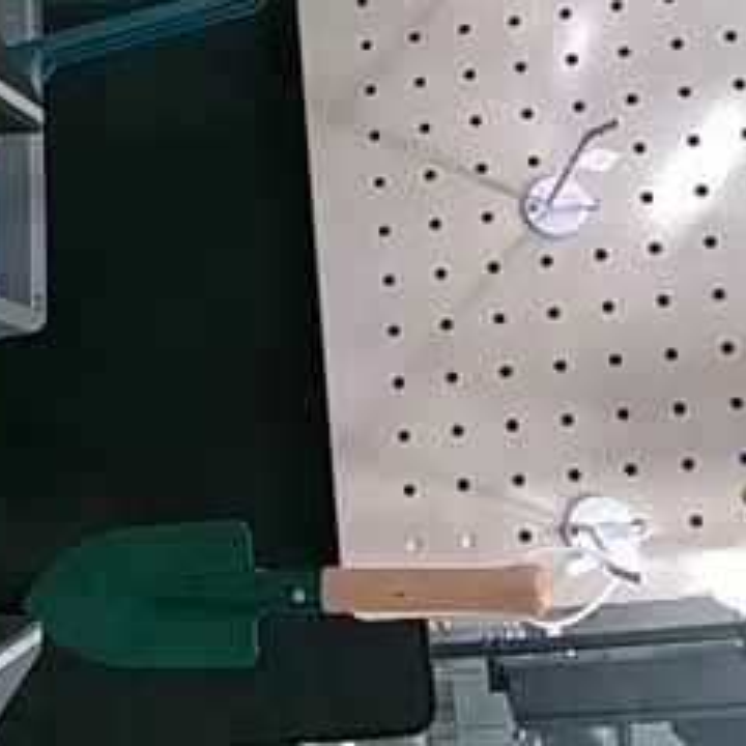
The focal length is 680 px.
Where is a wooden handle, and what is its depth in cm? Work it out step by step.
Location: (511, 589)
Edges: (324, 592), (548, 592)
Size in the image = 548 - 324 = 224 px
True size ≈ 8.7 cm
Distance = focal length × true size / size in the image = 680 × 8.7 / 224 = 26.4 cm
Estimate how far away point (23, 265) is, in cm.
28.7
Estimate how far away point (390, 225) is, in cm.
37.9
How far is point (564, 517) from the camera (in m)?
0.35
